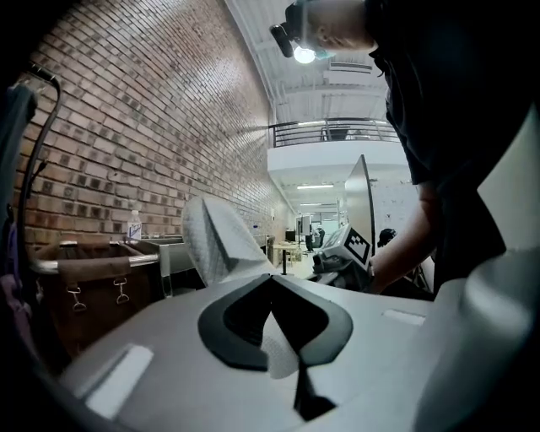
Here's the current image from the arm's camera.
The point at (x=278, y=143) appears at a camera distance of 3.12 m.
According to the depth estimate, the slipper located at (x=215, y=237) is 0.17 m from the camera.
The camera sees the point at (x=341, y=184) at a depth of 3.68 m.
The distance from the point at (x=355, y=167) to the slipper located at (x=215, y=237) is 1.65 m.
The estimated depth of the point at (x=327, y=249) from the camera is 0.22 m.
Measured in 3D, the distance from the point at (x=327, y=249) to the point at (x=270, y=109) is 4.73 m.
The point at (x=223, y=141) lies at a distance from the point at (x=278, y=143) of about 2.31 m.
